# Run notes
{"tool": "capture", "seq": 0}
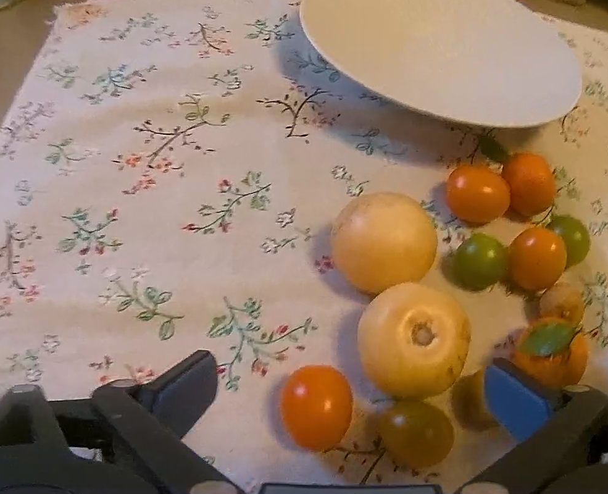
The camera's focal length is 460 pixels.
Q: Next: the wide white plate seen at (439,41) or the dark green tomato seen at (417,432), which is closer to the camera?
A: The dark green tomato is nearer the lens.
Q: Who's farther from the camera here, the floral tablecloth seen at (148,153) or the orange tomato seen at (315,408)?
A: The floral tablecloth is deeper.
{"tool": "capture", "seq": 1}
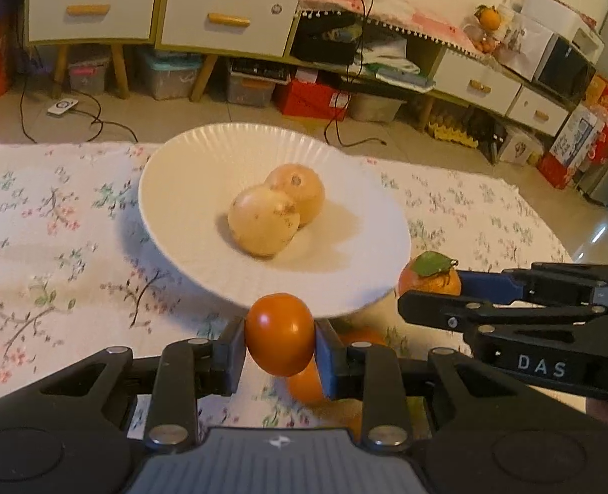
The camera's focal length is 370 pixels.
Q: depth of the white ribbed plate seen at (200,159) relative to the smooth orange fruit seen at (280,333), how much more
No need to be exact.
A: Approximately 15 cm.
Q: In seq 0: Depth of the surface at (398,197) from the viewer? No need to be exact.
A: The surface at (398,197) sits about 21 cm away.
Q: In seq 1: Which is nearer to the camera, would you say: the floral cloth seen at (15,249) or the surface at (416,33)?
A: That would be the floral cloth seen at (15,249).
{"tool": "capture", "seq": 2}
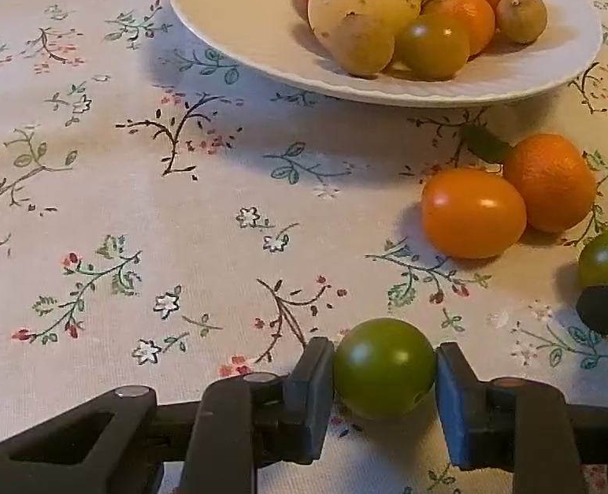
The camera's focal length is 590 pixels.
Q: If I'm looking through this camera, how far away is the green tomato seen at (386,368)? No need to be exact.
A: Roughly 14 cm.
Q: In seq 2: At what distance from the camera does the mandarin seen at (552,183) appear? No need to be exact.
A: Close to 19 cm.
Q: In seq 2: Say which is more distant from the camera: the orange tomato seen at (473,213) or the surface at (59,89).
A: It's the surface at (59,89).
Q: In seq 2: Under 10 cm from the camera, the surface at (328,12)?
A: no
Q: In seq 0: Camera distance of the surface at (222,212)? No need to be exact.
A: Roughly 25 cm.
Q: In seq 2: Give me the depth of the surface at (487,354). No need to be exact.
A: I'd say 18 cm.
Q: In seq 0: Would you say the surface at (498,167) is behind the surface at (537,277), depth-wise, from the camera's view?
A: yes
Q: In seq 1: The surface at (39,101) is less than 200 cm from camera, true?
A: yes
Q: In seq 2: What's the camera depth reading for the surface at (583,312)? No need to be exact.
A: Somewhere near 17 cm.
